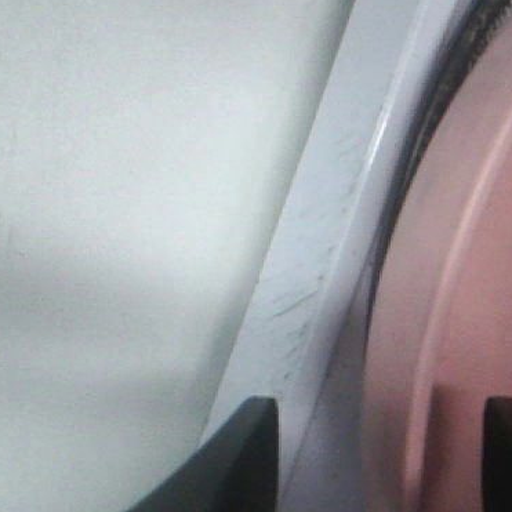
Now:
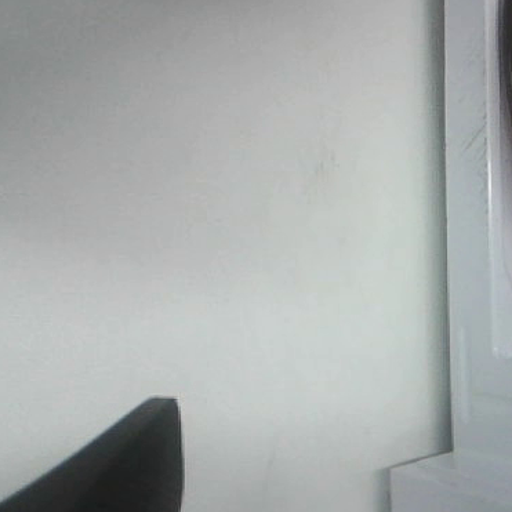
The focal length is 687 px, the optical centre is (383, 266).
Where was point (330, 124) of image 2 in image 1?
[38, 166]
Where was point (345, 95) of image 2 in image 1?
[98, 119]
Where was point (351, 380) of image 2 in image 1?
out of view
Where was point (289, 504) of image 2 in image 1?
out of view
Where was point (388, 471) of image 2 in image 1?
out of view
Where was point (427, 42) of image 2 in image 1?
[320, 68]
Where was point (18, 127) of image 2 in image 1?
out of view
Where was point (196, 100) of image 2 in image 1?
out of view
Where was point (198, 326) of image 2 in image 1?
out of view
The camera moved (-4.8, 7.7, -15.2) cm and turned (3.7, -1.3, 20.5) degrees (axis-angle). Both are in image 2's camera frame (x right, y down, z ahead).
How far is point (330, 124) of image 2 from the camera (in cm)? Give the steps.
In image 1: (38, 166)
Lens distortion: small
Corrected for the turn = (38, 166) rotated by (-3.7, 1.3, -20.5) degrees = (52, 333)
Disparity in x = 52 - 330 = -278 px
Pixels from centre = 52 - 383 = -331 px
Depth = (focal length * move right - pixels from centre * move ahead) / disparity = (687 * (-4.8) - (-331) * (-15.2)) / (-278) = (-3297.6 - 5031.2) / (-278) = -8328.8 / (-278) = 30.0 cm
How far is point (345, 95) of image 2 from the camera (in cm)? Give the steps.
In image 1: (98, 119)
Lens distortion: small
Corrected for the turn = (98, 119) rotated by (-3.7, 1.3, -20.5) degrees = (93, 269)
Disparity in x = 93 - 345 = -252 px
Pixels from centre = 93 - 383 = -290 px
Depth = (focal length * move right - pixels from centre * move ahead) / disparity = (687 * (-4.8) - (-290) * (-15.2)) / (-252) = (-3297.6 - 4408) / (-252) = -7705.6 / (-252) = 30.6 cm
